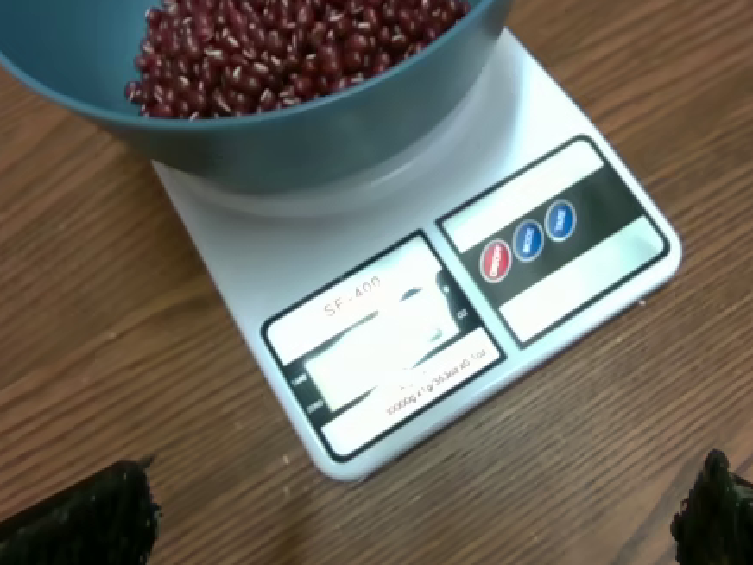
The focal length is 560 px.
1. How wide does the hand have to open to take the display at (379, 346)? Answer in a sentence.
I'd put it at 6.7 cm.
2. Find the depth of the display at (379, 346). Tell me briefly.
Somewhere near 19.4 cm.
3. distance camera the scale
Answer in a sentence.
I'd estimate 20.0 cm.
